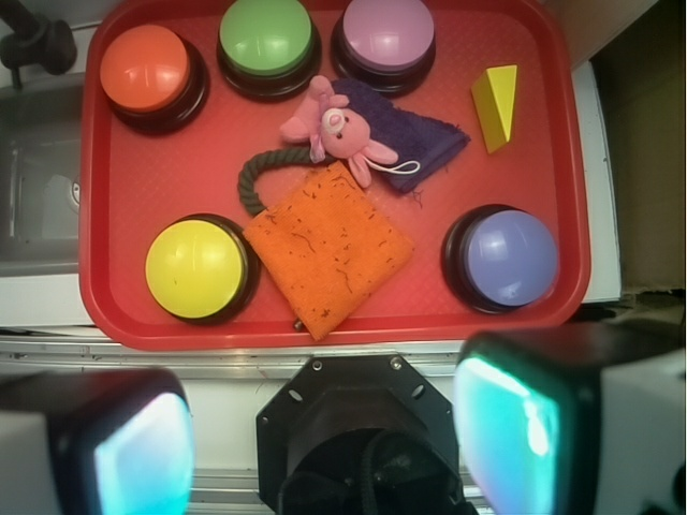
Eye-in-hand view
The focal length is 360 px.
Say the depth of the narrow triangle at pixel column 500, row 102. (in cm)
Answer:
Somewhere near 26 cm.
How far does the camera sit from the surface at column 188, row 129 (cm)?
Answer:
Close to 29 cm.
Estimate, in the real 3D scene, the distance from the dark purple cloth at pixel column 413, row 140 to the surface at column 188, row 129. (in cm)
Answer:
Close to 18 cm.
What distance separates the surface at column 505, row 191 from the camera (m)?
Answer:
About 0.29 m from the camera.
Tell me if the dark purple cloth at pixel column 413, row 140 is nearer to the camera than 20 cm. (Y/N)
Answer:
N
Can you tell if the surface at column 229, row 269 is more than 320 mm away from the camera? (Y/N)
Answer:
N
